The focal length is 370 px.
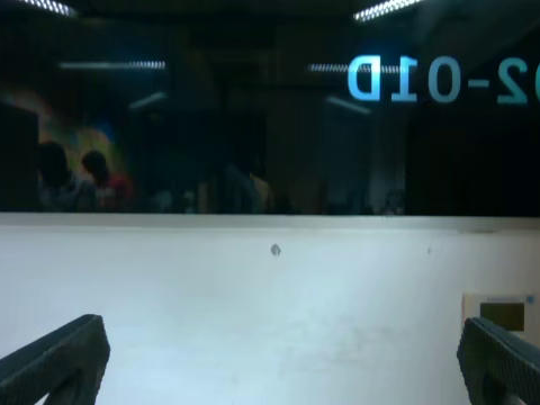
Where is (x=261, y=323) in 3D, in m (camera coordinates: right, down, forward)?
(-0.015, 0.219, 0.662)

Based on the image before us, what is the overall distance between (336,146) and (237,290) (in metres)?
0.32

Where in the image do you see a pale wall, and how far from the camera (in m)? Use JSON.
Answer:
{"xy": [263, 304], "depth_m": 0.662}

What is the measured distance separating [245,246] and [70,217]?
337 millimetres

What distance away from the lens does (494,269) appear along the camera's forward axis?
0.64 metres

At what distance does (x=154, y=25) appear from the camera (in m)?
0.69

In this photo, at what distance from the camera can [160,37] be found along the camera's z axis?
68.8cm

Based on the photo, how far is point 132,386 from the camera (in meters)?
0.67

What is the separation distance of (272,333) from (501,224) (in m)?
0.46

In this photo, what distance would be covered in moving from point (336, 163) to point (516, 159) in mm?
342

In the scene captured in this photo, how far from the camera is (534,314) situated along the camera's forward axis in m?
0.62

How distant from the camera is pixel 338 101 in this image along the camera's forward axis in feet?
2.24

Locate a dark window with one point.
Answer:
[263,124]

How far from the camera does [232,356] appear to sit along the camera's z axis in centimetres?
66.4

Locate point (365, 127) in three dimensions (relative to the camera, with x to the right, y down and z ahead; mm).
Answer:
(180, -141, 682)

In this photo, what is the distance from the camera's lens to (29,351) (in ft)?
0.24
